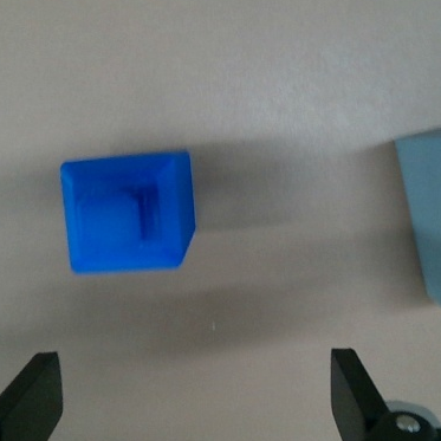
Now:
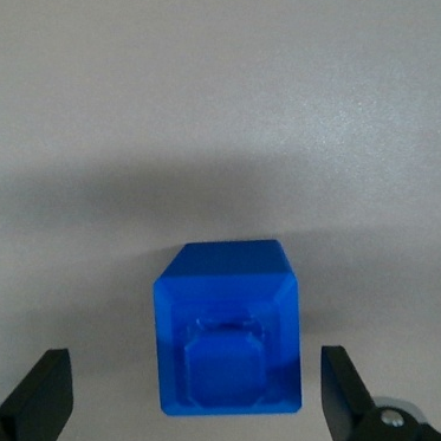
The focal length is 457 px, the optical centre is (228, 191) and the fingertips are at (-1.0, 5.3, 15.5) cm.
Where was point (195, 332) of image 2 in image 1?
[90, 197]
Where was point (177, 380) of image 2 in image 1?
[78, 235]
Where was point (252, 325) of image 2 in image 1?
[136, 194]
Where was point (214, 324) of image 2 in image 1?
[106, 192]
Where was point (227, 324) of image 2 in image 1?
[115, 191]
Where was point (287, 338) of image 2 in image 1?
[165, 202]
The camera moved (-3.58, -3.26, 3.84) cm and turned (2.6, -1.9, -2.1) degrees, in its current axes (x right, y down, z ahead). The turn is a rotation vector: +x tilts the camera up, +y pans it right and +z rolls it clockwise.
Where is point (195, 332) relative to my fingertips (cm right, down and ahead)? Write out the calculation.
Match in image 1: (90, 197)
Lens distortion: small
Without the rotation = (90, 197) rotated by (-2.6, 1.9, 2.1) degrees = (106, 213)
Shift in y = 213 − 332 = -119 px
Pixels from centre = 213 − 191 = 22 px
Depth = (focal length × move down − pixels from centre × move ahead) / shift = (457 × (-3.26) − 22 × 3.84) / (-119) = (-1489.82 − 84.48) / (-119) = -1574.3 / (-119) = 13.2 cm
Right of the camera = (x − centre x) × depth / focal length = (195 − 228) × 13.2 / 457 = -1.0 cm
Down from the camera = (y − centre y) × depth / focal length = (332 − 191) × 13.2 / 457 = 4.1 cm
From the fingertips = (right, down, depth) − fingertips = (-1.0, 4.1, 13.2) − (-1.0, 5.3, 15.5) = (0.0, -1.2, -2.3) cm
Between the fingers? maybe
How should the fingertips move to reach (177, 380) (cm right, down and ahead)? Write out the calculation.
Match in image 1: (78, 235)
Lens distortion: small
Without the rotation = (78, 235) rotated by (-2.6, 1.9, 2.1) degrees = (92, 250)
Shift in y = 250 − 380 = -130 px
Pixels from centre = 250 − 191 = 59 px
Depth = (focal length × move down − pixels from centre × move ahead) / shift = (457 × (-3.26) − 59 × 3.84) / (-130) = (-1489.82 − 226.56) / (-130) = -1716.38 / (-130) = 13.2 cm
Right of the camera = (x − centre x) × depth / focal length = (177 − 228) × 13.2 / 457 = -1.5 cm
Down from the camera = (y − centre y) × depth / focal length = (380 − 191) × 13.2 / 457 = 5.5 cm
From the fingertips = (right, down, depth) − fingertips = (-1.5, 5.5, 13.2) − (-1.0, 5.3, 15.5) = (-0.5, 0.2, -2.3) cm
Between the fingers? yes
